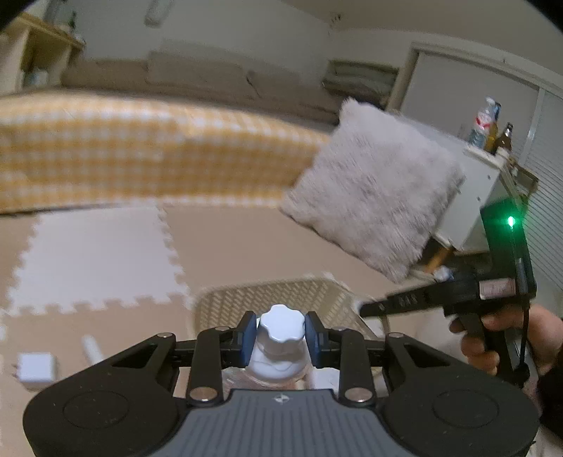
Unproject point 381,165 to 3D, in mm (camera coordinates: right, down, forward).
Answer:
(227, -204, 532)

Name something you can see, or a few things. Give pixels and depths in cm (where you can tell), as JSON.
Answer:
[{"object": "white knob-topped suction holder", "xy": [280, 346], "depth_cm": 13.1}, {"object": "white cabinet", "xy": [482, 197], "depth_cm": 49.2}, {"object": "beige lattice basket", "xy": [282, 299]}, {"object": "white adapter block", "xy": [35, 366]}]

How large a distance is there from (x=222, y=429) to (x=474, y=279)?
0.622 feet

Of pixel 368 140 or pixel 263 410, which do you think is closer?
pixel 263 410

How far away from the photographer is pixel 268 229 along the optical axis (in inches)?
23.36

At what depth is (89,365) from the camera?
0.699 feet

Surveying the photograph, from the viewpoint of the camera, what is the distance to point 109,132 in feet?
1.222

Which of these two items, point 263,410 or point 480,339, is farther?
point 480,339

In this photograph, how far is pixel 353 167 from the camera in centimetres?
56.1

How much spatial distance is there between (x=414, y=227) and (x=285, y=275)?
1.019ft

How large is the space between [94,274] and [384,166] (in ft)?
1.957

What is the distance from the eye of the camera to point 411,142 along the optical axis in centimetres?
51.2

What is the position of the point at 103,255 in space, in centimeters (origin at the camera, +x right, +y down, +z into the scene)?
(-28.8, -0.2, 36.0)

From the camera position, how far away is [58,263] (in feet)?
0.998

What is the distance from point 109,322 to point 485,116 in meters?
1.044

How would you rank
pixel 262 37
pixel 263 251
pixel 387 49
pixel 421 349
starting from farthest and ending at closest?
pixel 262 37 > pixel 387 49 > pixel 263 251 > pixel 421 349

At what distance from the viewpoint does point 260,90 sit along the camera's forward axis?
5.049 ft

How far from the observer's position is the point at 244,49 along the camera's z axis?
151.4 centimetres
